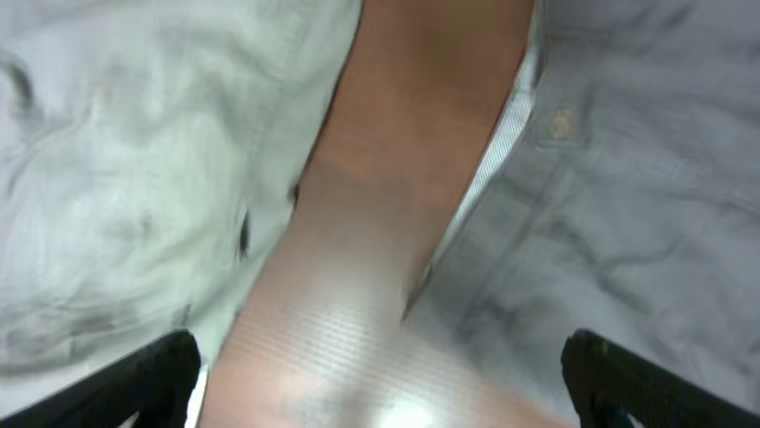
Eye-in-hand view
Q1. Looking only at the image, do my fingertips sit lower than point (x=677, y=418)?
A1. No.

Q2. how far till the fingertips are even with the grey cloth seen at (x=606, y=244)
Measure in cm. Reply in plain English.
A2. Along the gripper's pointing direction, the grey cloth seen at (x=606, y=244) lies ahead of the fingertips by 20.0 centimeters.

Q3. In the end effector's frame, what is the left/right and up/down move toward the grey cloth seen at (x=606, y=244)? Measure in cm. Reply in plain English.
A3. To center the grey cloth seen at (x=606, y=244) on the tool axis, the gripper moves 18.3 centimeters right and 8.8 centimeters down.

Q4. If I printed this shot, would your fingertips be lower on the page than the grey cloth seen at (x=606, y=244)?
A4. Yes.

